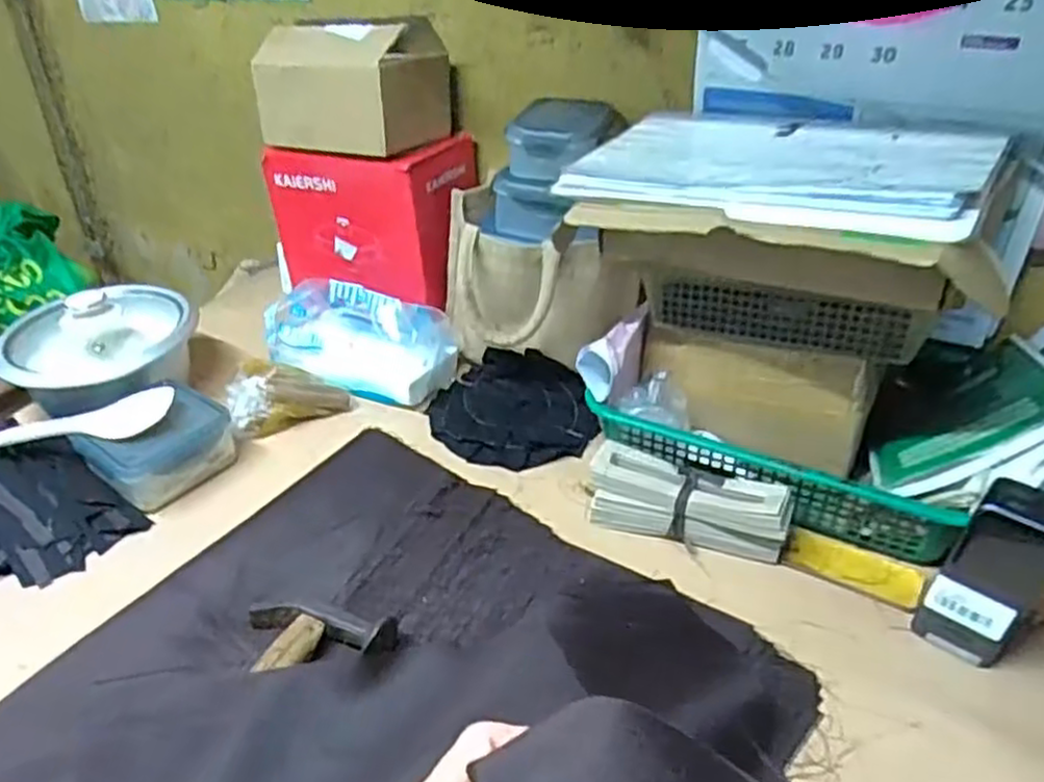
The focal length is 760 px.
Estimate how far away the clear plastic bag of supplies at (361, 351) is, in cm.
89.2
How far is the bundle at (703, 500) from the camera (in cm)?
66.5
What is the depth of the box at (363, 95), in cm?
89.0
